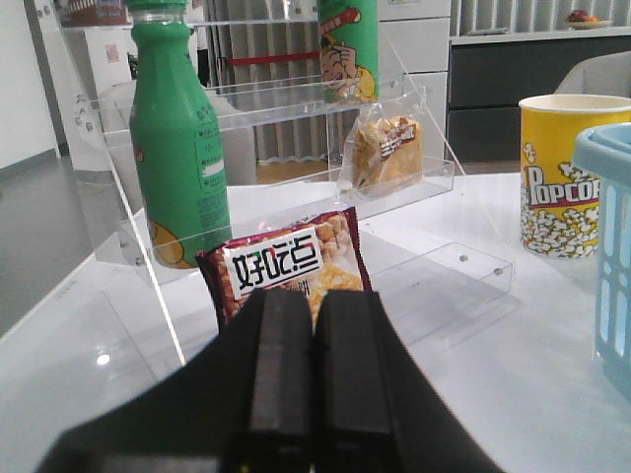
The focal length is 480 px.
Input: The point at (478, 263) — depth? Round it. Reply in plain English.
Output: Around 58 centimeters.
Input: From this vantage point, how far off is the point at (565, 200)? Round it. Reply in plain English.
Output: Roughly 55 centimeters from the viewpoint.
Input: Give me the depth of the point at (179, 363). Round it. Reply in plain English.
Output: The camera is 44 centimeters from the point at (179, 363).
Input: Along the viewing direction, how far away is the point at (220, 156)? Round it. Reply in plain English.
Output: 38 centimeters, roughly.
